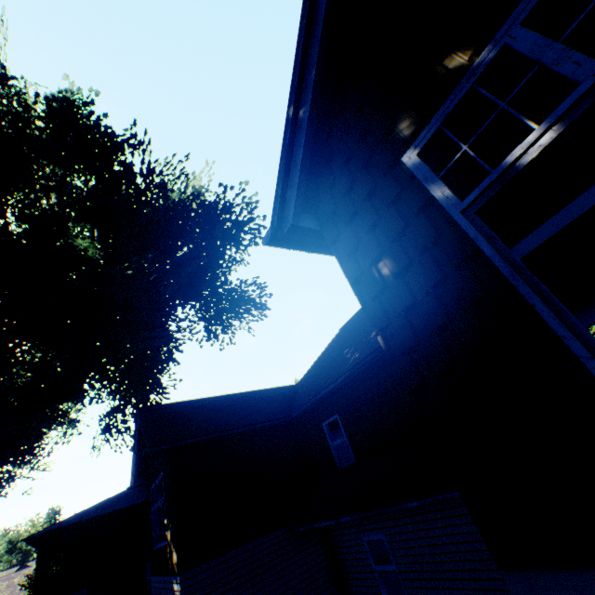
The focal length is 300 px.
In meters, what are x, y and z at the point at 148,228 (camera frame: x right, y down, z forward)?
(-8.95, -4.15, 17.84)

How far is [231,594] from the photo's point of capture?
8.50 meters

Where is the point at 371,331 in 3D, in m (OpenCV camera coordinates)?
(2.69, 1.23, 10.82)

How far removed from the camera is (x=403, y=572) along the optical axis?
8102mm

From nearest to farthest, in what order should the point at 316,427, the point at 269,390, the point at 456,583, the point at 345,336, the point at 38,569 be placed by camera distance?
the point at 456,583, the point at 316,427, the point at 345,336, the point at 269,390, the point at 38,569

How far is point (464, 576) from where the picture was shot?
268 inches

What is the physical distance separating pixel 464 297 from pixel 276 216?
2.18m

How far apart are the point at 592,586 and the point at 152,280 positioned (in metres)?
18.7

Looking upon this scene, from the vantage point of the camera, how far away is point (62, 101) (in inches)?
634

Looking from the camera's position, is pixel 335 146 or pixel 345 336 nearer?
pixel 335 146

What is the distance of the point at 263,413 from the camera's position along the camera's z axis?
1266cm

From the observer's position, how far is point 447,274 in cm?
227

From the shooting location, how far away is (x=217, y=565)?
8.73 meters

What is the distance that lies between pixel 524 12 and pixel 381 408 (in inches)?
345

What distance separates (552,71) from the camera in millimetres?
6027

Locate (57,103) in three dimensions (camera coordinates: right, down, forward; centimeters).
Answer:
(-1249, -1007, 1546)

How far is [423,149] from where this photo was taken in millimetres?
2506

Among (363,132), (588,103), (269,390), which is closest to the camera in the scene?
(588,103)

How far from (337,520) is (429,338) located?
823 centimetres

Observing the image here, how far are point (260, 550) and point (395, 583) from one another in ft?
23.5

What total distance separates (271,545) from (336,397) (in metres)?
5.10

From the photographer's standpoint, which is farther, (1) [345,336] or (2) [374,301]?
(1) [345,336]
